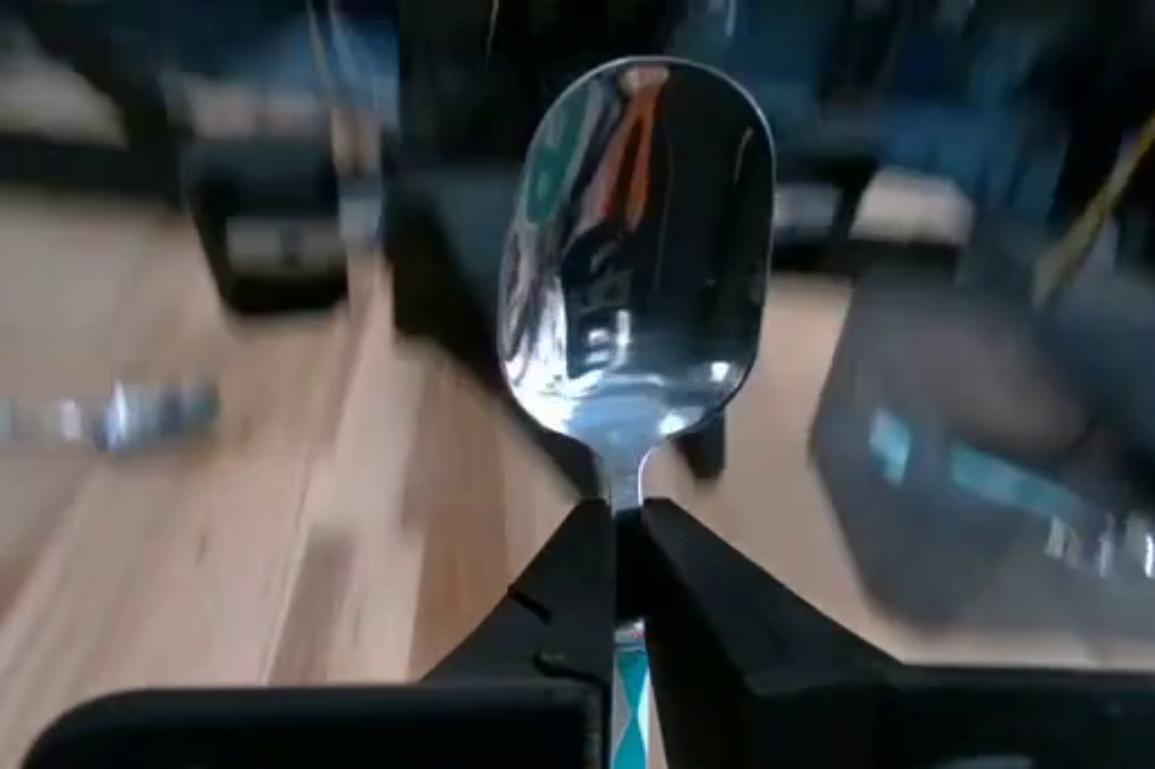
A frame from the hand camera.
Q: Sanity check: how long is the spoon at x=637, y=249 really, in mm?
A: approx. 58 millimetres
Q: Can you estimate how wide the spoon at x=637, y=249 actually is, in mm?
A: approx. 35 millimetres
